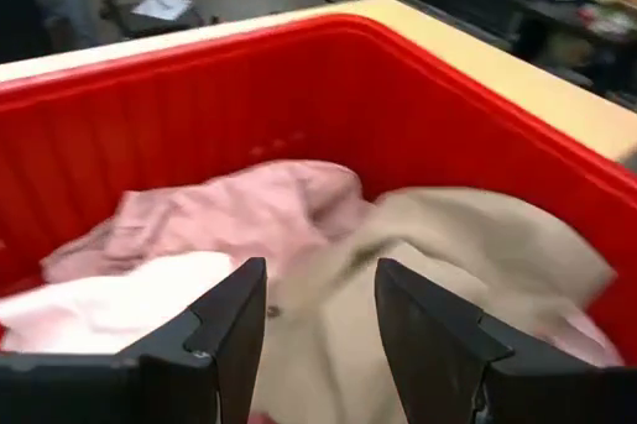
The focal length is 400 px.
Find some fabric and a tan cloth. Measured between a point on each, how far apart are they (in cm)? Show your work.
Fabric: pixel (272, 210), depth ~ 36.9 cm
Tan cloth: pixel (481, 241), depth ~ 33.7 cm
Difference across the image ~ 17.9 cm
Depth difference = 36.9 - 33.7 = 3.2 cm
Straight-line distance = sqrt(difference across the image**2 + depth difference**2) = sqrt(17.9**2 + 3.2**2) = 18.2 cm
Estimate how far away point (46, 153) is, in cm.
32.5
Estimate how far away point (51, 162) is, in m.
0.331
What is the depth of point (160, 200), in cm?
38.8
